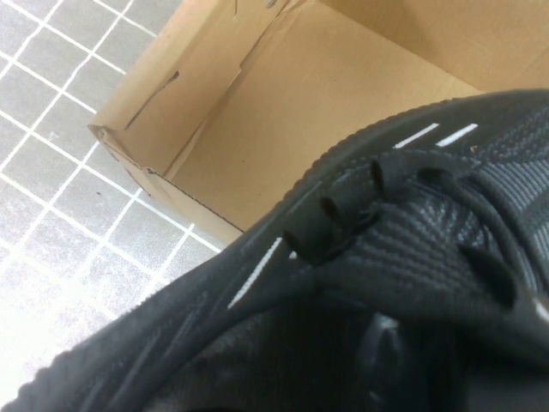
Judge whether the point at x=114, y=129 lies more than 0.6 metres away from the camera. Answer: nope
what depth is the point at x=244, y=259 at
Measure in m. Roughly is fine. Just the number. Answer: 0.14
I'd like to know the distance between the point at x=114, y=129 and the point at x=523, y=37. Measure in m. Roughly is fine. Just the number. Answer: 0.26
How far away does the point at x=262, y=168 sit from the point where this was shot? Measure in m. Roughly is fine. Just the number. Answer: 0.38
